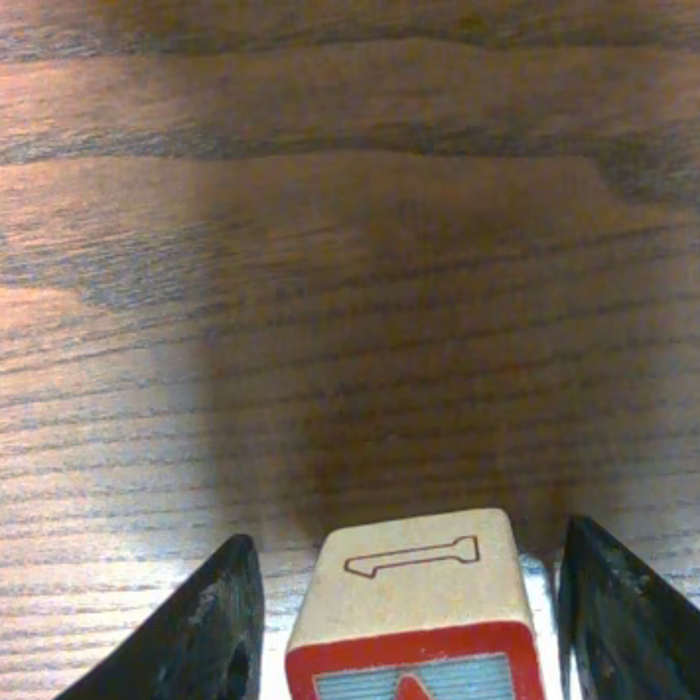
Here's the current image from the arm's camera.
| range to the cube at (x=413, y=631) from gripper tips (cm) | 2 |
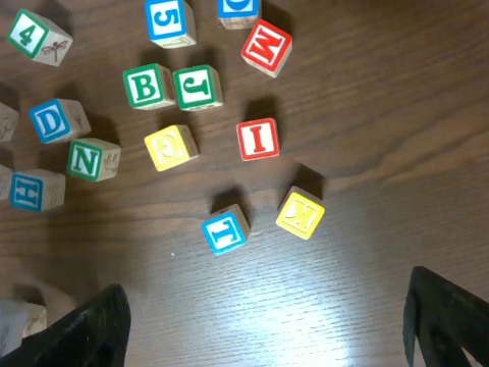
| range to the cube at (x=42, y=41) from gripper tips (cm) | 29 |
